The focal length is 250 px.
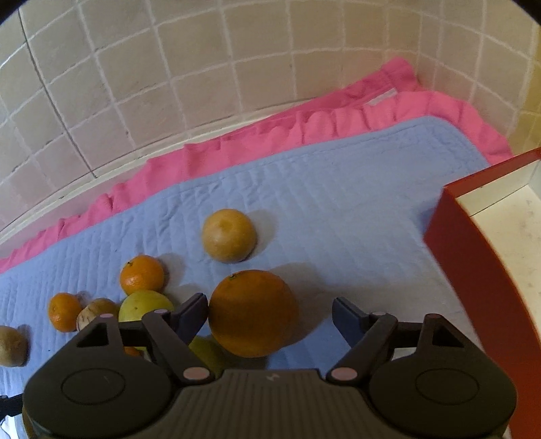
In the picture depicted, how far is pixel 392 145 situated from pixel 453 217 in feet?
0.527

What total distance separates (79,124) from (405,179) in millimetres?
392

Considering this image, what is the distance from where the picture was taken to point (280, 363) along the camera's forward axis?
15.7 cm

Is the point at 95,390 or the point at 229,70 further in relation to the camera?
the point at 229,70

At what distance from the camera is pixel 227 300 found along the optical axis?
121mm

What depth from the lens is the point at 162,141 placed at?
0.964 ft

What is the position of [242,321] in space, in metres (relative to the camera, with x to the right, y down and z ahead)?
(-0.014, 0.040, 0.116)

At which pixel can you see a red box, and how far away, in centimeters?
[473,270], 13.6 centimeters

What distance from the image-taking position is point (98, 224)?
256 millimetres

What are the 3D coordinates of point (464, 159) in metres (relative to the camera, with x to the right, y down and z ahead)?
(0.229, -0.094, 0.228)

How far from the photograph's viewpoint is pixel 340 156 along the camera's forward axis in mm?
269

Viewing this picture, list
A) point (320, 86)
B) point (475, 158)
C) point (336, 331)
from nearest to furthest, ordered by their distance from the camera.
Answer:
point (336, 331) < point (475, 158) < point (320, 86)

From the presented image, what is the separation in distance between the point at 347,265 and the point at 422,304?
69 millimetres

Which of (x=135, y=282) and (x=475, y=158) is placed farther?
(x=475, y=158)

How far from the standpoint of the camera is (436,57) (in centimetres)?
24.2

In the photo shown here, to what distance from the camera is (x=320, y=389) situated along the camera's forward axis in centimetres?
5.1

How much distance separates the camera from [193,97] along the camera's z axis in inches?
10.37

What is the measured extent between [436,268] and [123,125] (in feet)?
1.222
